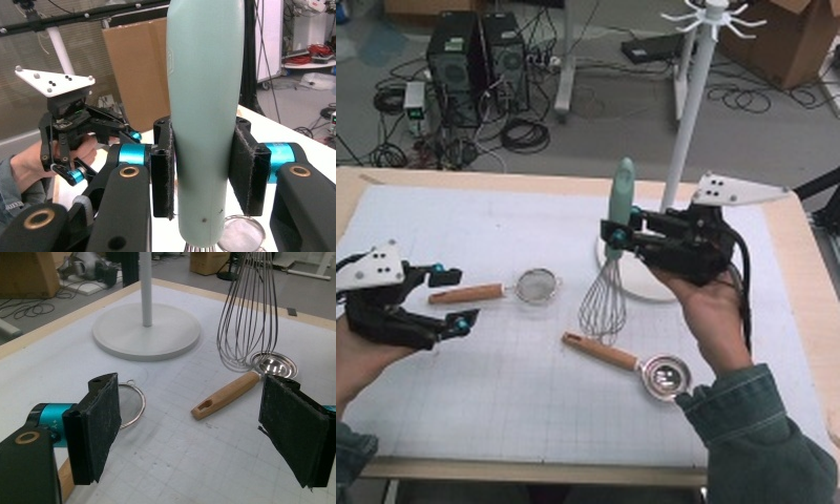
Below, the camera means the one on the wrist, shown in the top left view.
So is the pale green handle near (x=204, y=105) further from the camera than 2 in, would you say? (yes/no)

Yes

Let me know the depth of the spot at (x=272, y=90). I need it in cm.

236.5 cm

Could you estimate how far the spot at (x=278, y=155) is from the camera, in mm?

80 mm

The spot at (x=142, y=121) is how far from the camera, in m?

2.067 m

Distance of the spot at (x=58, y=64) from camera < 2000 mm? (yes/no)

No

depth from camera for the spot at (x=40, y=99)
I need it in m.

2.435 m

